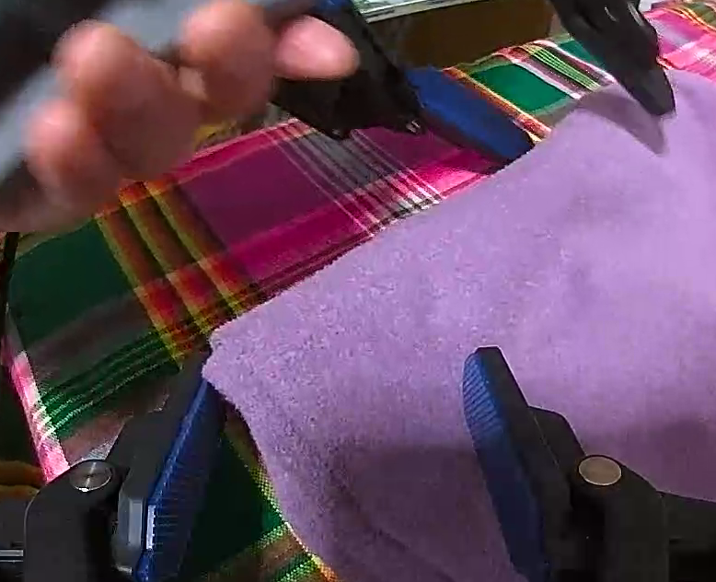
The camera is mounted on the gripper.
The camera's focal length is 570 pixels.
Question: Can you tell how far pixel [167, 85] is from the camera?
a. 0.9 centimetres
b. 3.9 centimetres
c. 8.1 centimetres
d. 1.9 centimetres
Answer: c

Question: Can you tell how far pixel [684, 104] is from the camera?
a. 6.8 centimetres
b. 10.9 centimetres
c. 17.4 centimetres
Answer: c

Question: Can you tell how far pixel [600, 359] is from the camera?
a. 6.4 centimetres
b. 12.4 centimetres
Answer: b

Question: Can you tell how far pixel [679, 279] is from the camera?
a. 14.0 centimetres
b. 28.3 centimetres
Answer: a

